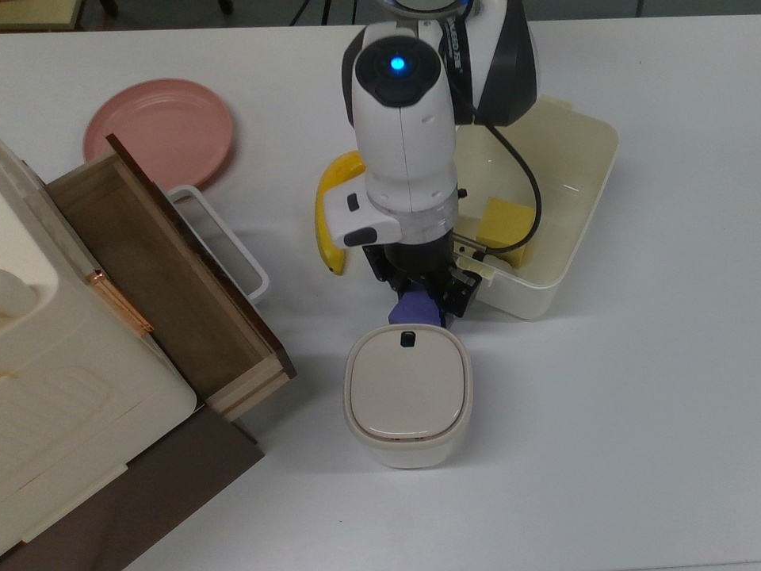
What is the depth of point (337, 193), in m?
0.68
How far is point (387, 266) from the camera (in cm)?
82.3
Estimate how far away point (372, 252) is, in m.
0.79
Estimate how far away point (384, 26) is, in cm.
63.7
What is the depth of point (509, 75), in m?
0.64
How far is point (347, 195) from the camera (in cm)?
67.6
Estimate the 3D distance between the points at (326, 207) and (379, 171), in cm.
9.6
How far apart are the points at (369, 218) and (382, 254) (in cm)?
14.0
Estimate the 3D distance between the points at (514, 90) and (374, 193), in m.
0.16
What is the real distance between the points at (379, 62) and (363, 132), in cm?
5.8
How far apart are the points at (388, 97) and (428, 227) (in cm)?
14.6
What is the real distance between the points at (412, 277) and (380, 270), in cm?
4.7
